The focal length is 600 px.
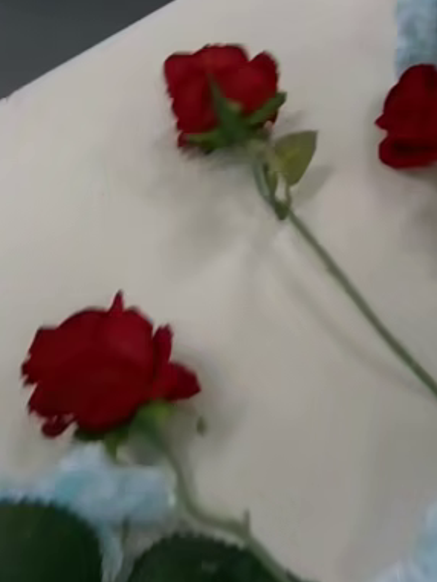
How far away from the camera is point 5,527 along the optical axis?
243mm

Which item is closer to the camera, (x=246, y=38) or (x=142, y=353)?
(x=142, y=353)

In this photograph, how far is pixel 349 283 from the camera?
407 mm

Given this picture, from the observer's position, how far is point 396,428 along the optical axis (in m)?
0.351

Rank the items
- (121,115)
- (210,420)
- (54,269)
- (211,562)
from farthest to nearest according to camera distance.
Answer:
(121,115), (54,269), (210,420), (211,562)

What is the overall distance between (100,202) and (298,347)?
181mm

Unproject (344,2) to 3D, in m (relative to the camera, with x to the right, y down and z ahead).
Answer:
(0.127, -0.292, 0.594)

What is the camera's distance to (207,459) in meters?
0.342

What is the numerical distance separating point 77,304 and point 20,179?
0.400 feet

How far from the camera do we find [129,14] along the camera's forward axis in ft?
6.099

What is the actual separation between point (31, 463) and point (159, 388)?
90 millimetres

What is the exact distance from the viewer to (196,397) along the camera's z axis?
0.362 meters

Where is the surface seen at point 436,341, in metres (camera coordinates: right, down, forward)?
(0.143, 0.033, 0.384)

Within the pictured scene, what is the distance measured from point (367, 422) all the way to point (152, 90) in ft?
1.080

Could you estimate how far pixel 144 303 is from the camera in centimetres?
39.8

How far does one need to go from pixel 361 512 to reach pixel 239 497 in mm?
68

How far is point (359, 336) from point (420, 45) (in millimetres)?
245

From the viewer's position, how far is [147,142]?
47.9 cm

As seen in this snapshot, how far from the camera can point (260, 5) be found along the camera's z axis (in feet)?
1.924

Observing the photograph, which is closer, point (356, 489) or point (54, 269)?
point (356, 489)

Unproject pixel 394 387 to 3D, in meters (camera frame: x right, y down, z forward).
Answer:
(0.110, 0.060, 0.366)

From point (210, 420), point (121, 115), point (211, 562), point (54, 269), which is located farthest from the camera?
point (121, 115)
